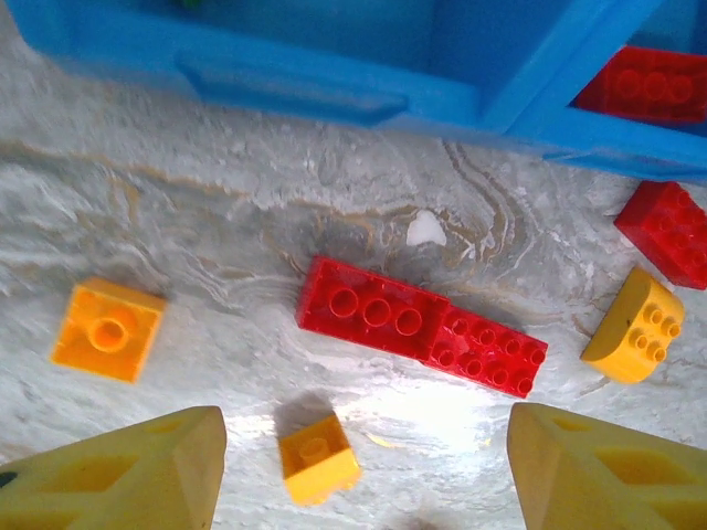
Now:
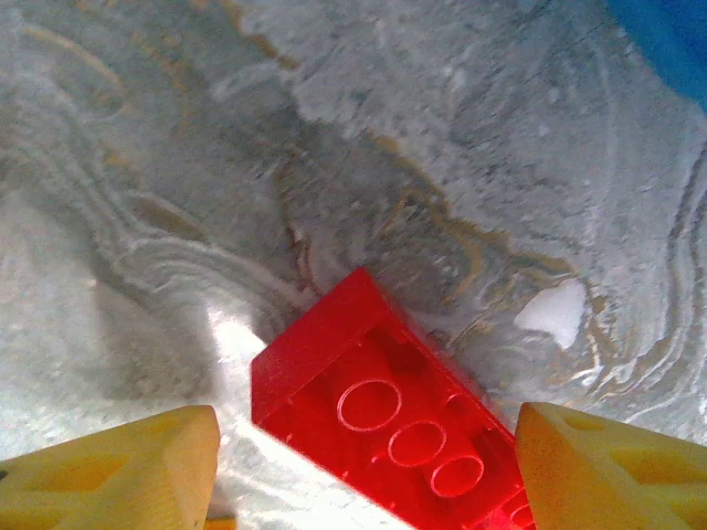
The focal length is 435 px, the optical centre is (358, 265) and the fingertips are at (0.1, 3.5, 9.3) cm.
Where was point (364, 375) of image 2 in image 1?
[335, 289]
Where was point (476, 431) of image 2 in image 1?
[408, 297]
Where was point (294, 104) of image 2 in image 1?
[257, 206]
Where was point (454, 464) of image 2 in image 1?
[403, 316]
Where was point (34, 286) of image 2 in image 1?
[198, 326]
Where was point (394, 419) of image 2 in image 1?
[358, 305]
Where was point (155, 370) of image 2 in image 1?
[259, 344]
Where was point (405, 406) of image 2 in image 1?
[360, 297]
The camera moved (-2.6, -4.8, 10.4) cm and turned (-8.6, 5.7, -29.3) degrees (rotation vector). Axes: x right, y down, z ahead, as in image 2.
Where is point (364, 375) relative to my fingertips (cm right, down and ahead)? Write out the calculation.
Same point in image 1: (335, 289)
Lens distortion: small
Without the rotation = (335, 289) rotated by (8.6, -5.7, 29.3) degrees = (300, 201)
Disparity in y = 201 - 375 = -174 px
Pixels from centre = 201 - 265 = -64 px
Depth = (focal length * move down - pixels from centre * move ahead) / disparity = (435 * (-4.8) - (-64) * 10.4) / (-174) = (-2088 - (-665.6)) / (-174) = -1422.4 / (-174) = 8.2 cm
Right of the camera = (x - centre x) * depth / focal length = (364 - 358) * 8.2 / 435 = 0.1 cm
Down from the camera = (y - centre y) * depth / focal length = (375 - 265) * 8.2 / 435 = 2.1 cm
From the fingertips = (right, down, depth) - fingertips = (0.1, 2.1, 8.2) - (0.1, 3.5, 9.3) = (0.0, -1.4, -1.1) cm
Between the fingers? maybe
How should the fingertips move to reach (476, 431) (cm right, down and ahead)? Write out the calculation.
Same point in image 1: (408, 297)
Lens distortion: small
Without the rotation = (408, 297) rotated by (8.6, -5.7, 29.3) degrees = (361, 244)
Disparity in y = 244 - 431 = -187 px
Pixels from centre = 244 - 265 = -21 px
Depth = (focal length * move down - pixels from centre * move ahead) / disparity = (435 * (-4.8) - (-21) * 10.4) / (-187) = (-2088 - (-218.4)) / (-187) = -1869.6 / (-187) = 10.0 cm
Right of the camera = (x - centre x) * depth / focal length = (476 - 358) * 10.0 / 435 = 2.7 cm
Down from the camera = (y - centre y) * depth / focal length = (431 - 265) * 10.0 / 435 = 3.8 cm
From the fingertips = (right, down, depth) - fingertips = (2.7, 3.8, 10.0) - (0.1, 3.5, 9.3) = (2.6, 0.3, 0.7) cm
Between the fingers? maybe
